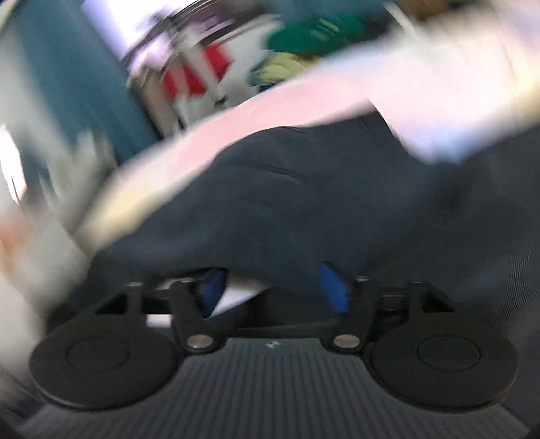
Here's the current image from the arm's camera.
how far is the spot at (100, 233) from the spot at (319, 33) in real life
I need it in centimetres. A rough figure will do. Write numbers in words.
One hundred fifty centimetres.
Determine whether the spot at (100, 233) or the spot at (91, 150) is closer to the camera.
The spot at (100, 233).
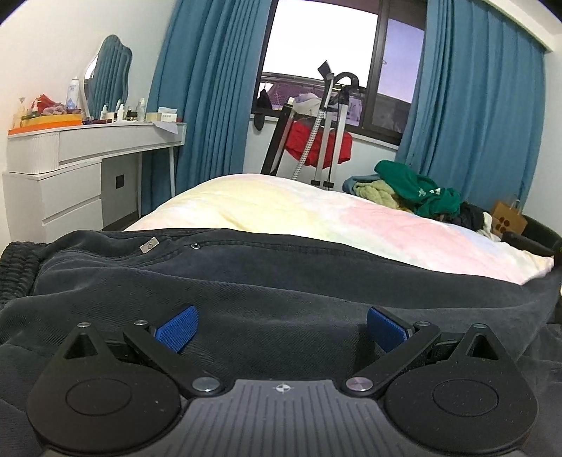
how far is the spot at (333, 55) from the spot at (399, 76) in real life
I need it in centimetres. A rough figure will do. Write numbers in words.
Fifty-four centimetres.
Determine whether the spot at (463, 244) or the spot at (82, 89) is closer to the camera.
The spot at (463, 244).
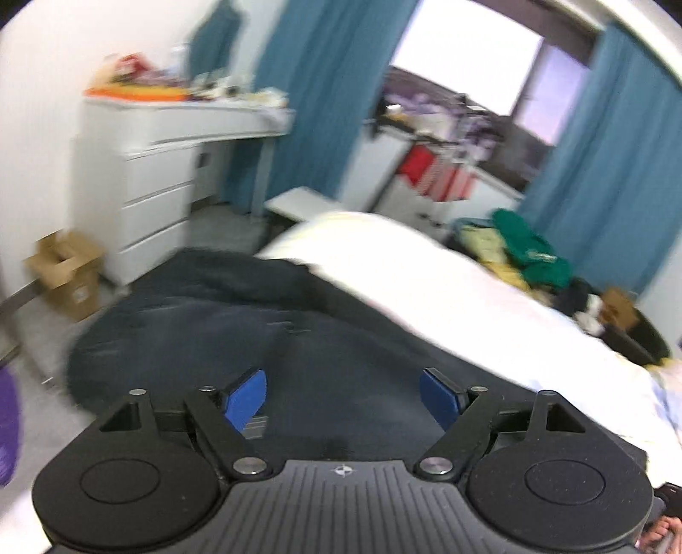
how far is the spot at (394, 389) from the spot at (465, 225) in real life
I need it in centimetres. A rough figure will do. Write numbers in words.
One hundred sixty-one centimetres.
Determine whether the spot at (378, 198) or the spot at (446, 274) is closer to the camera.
The spot at (446, 274).
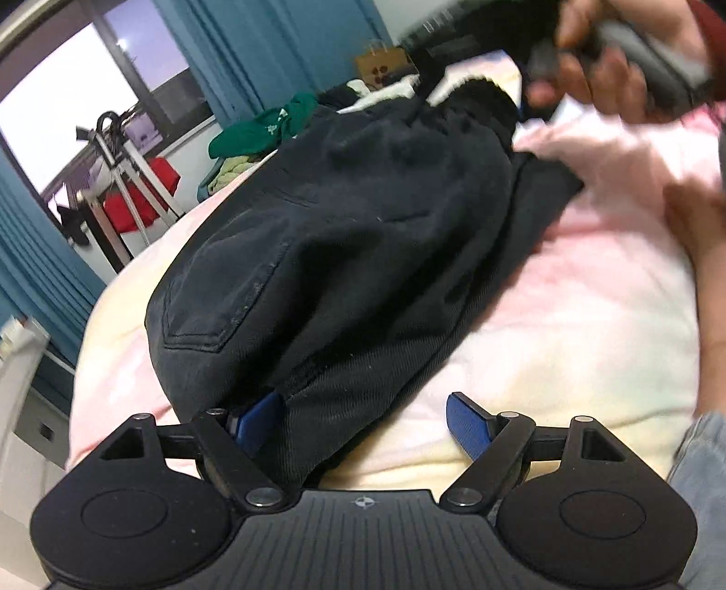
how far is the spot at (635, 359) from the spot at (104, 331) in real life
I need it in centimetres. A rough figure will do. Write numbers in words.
Sixty-eight centimetres.
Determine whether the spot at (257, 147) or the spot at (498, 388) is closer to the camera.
The spot at (498, 388).
